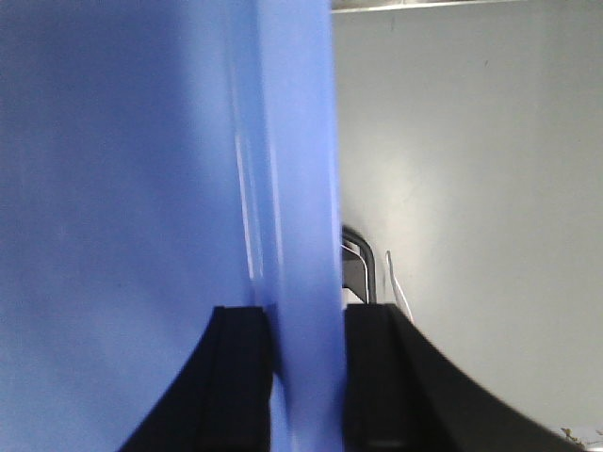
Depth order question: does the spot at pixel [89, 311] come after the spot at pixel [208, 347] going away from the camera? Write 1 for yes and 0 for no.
1
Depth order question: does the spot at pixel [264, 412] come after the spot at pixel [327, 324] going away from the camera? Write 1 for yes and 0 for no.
0
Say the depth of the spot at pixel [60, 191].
Estimated at 17.9 cm.
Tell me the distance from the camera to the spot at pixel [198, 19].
About 17.0 cm from the camera.
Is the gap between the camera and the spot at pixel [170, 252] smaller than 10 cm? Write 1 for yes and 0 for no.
0
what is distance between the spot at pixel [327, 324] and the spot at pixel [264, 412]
I get 2.7 cm.
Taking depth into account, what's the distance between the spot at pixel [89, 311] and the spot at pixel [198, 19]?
That's roughly 12.0 cm.
